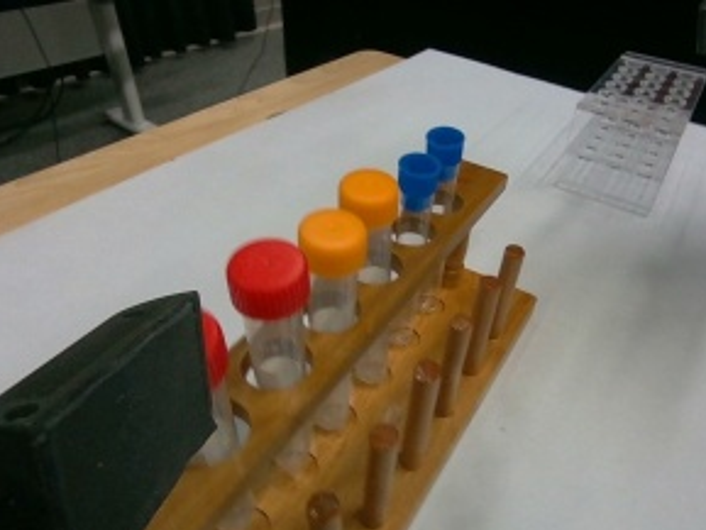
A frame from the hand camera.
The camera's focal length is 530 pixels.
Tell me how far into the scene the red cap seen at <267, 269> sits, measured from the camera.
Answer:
13.6 cm
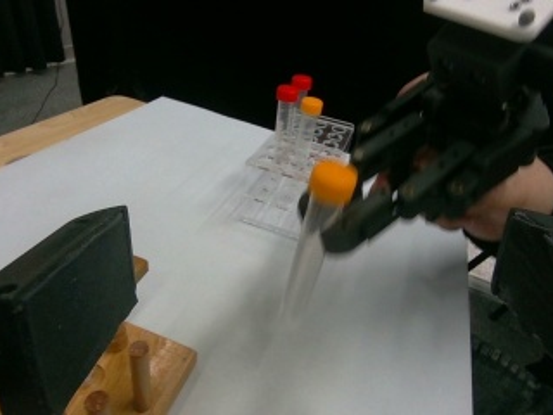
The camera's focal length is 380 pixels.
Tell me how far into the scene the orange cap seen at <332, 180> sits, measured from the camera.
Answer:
16.8 cm
